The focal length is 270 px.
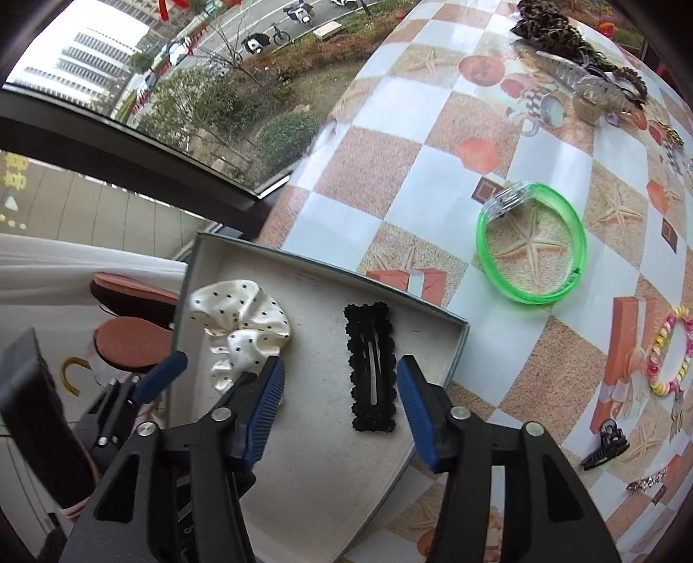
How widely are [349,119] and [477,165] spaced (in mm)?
111

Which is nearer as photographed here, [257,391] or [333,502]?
[257,391]

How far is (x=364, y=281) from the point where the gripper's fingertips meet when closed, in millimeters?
47

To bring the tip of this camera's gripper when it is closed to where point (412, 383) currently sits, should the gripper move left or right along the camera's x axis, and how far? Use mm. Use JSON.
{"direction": "right", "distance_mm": 27}

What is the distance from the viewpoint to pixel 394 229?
0.550 ft

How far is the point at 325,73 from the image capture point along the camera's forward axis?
132.6 cm

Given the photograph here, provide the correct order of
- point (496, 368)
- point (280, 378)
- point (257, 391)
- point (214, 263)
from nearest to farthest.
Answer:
point (257, 391), point (280, 378), point (496, 368), point (214, 263)

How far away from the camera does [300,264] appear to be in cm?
16.7

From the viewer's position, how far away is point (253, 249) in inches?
7.49

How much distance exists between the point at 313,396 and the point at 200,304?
0.327ft

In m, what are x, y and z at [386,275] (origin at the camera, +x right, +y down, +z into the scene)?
(0.030, -0.013, 0.168)

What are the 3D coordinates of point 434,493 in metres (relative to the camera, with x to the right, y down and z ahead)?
(0.067, 0.139, 0.141)

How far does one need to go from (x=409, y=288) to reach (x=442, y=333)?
35 millimetres

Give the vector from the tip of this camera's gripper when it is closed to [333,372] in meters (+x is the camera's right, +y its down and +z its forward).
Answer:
(-0.005, 0.014, 0.043)

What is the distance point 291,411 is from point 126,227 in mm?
3510

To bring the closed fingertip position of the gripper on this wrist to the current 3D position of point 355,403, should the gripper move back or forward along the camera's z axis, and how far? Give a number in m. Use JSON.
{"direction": "forward", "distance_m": 0.030}

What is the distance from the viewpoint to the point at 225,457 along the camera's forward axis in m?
0.06

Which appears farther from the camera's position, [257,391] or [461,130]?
[461,130]

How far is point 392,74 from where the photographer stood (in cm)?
17.5

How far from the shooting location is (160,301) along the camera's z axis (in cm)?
48.6

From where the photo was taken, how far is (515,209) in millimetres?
138

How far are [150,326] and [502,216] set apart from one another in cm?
53.9

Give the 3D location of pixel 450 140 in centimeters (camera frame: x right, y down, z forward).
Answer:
(7.9, -11.1, 15.4)

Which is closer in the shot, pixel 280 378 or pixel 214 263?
pixel 280 378

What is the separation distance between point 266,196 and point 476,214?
0.68 meters

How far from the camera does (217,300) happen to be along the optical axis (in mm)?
167

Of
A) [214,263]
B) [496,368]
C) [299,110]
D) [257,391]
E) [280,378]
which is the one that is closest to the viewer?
[257,391]
